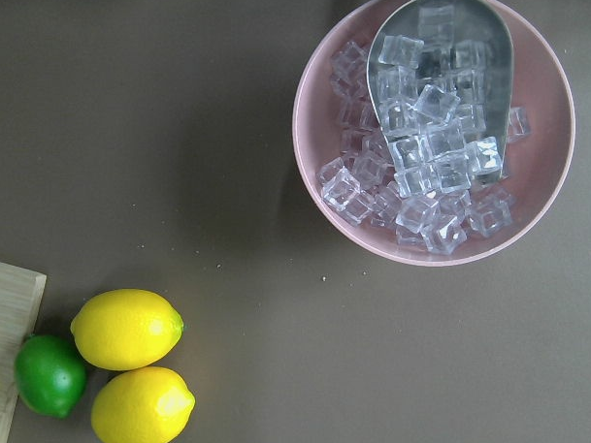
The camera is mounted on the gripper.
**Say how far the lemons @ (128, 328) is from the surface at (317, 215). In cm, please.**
18.8cm.

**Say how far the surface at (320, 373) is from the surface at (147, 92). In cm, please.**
30.8cm.

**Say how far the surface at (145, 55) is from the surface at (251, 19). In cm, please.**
10.6cm.

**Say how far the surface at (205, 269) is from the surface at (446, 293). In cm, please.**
22.3cm.

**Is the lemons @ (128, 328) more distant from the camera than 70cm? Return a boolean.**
False

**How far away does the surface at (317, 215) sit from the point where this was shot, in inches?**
16.4in.

